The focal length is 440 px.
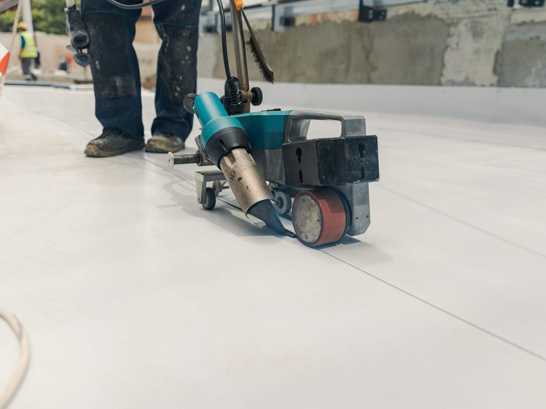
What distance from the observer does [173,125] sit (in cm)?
196

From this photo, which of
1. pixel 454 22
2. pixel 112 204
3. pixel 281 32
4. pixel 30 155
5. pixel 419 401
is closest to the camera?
pixel 419 401

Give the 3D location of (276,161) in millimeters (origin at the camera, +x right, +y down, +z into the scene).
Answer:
(9, -92, 948)

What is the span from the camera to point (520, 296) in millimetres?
707

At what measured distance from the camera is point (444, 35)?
4.09m

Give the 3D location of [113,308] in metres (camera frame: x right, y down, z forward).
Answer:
(-0.23, 0.15, 0.65)

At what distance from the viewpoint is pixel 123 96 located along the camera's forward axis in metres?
1.82

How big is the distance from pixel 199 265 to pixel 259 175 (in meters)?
0.22

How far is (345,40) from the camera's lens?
5.08 m

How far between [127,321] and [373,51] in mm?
4699

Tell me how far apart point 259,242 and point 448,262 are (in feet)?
1.24

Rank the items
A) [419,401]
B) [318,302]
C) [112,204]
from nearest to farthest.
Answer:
[419,401], [318,302], [112,204]

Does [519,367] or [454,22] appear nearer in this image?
[519,367]

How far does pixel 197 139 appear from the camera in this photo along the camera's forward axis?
108 cm

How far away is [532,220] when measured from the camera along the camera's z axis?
3.64 ft

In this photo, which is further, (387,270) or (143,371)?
(387,270)

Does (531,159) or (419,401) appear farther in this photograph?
(531,159)

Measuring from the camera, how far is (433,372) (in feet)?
1.71

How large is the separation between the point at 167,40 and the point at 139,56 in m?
12.6

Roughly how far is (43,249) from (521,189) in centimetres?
139

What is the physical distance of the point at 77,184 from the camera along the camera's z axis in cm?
136

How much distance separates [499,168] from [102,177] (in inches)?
60.1

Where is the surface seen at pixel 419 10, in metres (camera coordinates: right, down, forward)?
(1.45, -1.92, 4.27)
